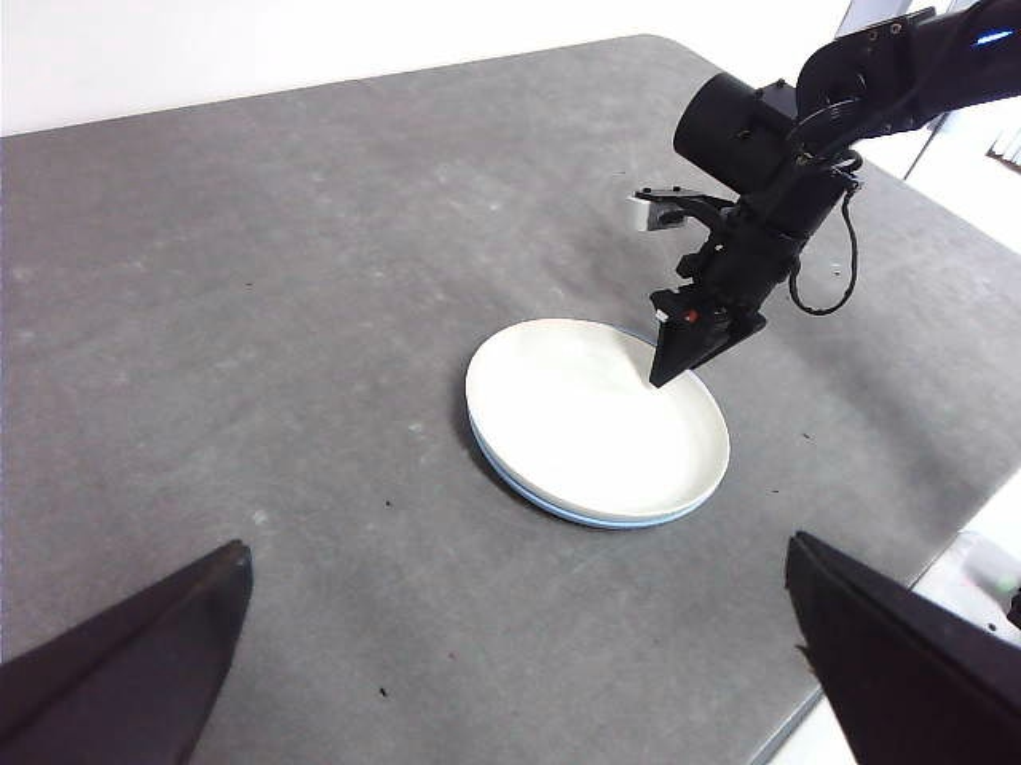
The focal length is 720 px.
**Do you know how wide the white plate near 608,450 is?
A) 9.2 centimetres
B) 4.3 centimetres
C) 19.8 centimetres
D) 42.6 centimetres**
C)

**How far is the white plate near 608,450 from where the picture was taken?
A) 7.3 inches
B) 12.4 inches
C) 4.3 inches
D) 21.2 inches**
D)

